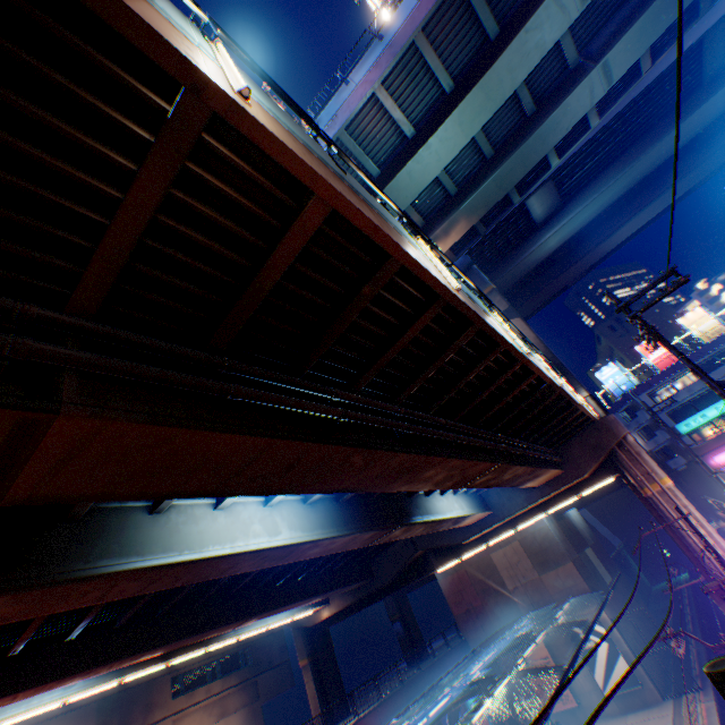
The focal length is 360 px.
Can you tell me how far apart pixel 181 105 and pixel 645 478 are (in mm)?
26072

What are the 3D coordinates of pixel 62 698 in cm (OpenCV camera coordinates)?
(-1441, 1616, 1744)

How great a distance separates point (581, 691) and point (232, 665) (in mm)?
32360

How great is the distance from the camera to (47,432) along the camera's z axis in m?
4.06

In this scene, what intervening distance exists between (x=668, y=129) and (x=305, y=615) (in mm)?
49153

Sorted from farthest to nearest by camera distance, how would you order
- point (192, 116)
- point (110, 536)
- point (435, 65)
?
point (435, 65) → point (110, 536) → point (192, 116)

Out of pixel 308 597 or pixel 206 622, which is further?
pixel 308 597

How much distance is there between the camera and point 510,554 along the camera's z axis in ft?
106

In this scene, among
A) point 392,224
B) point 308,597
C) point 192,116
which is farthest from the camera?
point 308,597

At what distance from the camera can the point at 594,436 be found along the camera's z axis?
22.0 m

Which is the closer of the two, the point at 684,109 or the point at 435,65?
the point at 435,65

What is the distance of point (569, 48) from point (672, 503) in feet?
82.8

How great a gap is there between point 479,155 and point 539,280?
61.2 ft

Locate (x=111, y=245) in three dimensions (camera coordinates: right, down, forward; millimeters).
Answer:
(-2847, -1330, 4113)

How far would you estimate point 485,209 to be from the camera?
24391mm

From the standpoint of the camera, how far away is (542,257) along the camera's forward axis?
108 ft

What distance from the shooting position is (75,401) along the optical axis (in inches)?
162

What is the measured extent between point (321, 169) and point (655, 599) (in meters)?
66.3

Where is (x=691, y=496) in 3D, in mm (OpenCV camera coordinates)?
(39745, 16213, 43781)

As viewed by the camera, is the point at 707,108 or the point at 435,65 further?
the point at 707,108

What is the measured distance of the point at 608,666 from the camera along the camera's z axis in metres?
25.9

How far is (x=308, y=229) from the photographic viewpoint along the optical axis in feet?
16.5

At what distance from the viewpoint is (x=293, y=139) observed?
4.93 metres
